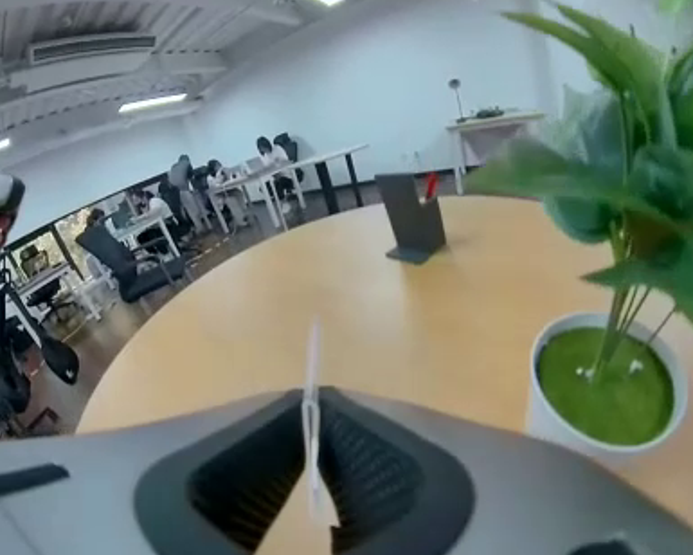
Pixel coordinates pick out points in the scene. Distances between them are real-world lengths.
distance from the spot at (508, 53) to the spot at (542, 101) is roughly 0.72 metres
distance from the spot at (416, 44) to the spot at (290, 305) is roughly 3.94 metres
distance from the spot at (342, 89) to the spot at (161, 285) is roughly 3.60 metres
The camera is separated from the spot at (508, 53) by 2.45 metres.
